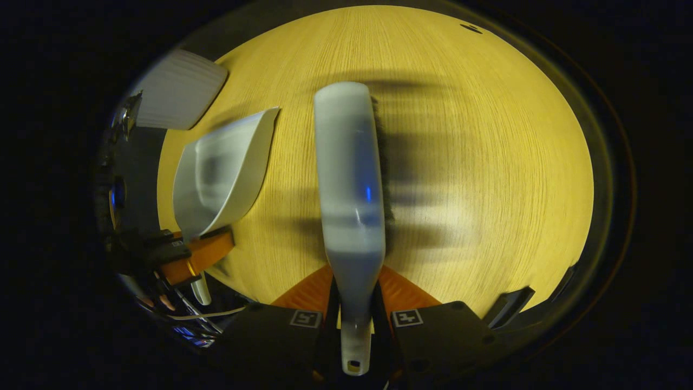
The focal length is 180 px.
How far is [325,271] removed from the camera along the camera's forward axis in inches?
4.91

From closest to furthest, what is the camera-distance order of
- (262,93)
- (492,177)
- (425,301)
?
1. (425,301)
2. (492,177)
3. (262,93)

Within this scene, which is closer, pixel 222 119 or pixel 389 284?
pixel 389 284

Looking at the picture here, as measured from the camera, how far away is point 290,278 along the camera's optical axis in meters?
0.17

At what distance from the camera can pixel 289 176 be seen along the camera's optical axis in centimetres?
15.2

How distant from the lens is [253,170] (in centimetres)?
13.9

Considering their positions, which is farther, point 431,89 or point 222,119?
point 222,119

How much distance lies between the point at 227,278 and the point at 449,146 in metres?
0.36

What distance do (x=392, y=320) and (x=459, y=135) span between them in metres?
0.15

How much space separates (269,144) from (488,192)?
204 mm

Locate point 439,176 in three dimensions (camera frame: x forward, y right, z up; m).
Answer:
(0.117, 0.069, 0.019)

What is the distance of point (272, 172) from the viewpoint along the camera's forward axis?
0.514 ft

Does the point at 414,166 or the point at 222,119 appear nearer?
the point at 414,166

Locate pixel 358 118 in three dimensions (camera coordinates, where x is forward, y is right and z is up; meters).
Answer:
(0.087, 0.006, 0.051)

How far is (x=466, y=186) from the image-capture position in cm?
11.2

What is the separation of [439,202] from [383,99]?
104 millimetres

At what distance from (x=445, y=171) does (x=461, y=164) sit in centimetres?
1.6

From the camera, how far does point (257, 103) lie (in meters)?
0.15

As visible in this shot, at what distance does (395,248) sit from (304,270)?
9.6 centimetres

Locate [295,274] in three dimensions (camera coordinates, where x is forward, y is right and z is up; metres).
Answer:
(0.167, -0.057, -0.094)

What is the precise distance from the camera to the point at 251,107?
155mm

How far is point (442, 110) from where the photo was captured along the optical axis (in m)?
0.11

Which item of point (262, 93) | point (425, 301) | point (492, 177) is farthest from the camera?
point (262, 93)
